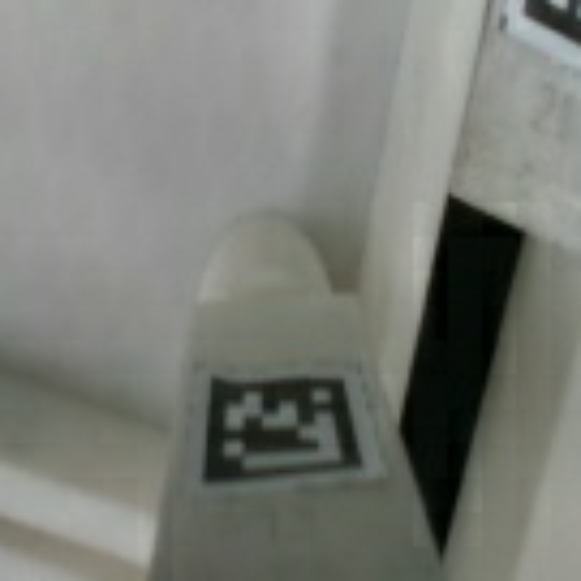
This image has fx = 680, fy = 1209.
Between the spot at [501, 53] and the spot at [178, 144], which is at greater depth?
The spot at [178, 144]

What is the true 3D distance from the spot at [101, 161] to the spot at [66, 449]? Roughly is fine. Say it as you would aloud.
Four centimetres

i need the depth for the spot at [415, 522]
Roughly is fine. Say it as you would aloud.
Seven centimetres

Checking: how far is the spot at [66, 449] from my camera right now? Roughly is fine. Say it as you would aloud.
Fourteen centimetres

From the camera, how far is the spot at [101, 161]? Roughly is fine. Say it as you would aloud.
Fifteen centimetres

